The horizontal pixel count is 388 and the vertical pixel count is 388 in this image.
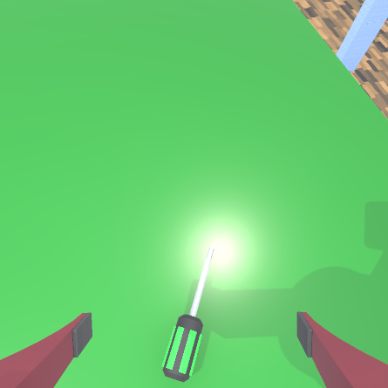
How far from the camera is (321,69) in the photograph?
41.7 cm

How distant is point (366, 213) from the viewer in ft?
1.01

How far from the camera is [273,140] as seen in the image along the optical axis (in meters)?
0.35

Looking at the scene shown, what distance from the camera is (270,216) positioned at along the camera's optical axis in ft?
0.98

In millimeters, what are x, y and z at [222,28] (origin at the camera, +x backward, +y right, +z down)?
(-444, 41, -239)

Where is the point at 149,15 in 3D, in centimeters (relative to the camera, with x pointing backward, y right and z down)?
(-44.4, -6.3, -25.6)

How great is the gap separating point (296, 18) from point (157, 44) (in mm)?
229

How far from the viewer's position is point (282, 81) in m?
0.40

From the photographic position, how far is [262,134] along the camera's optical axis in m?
0.35

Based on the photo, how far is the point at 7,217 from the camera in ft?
0.91

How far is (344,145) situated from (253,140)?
108 millimetres

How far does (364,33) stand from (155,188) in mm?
1664

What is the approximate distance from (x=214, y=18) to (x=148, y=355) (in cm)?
44.5

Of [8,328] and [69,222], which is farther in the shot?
[69,222]

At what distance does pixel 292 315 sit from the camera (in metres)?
0.25
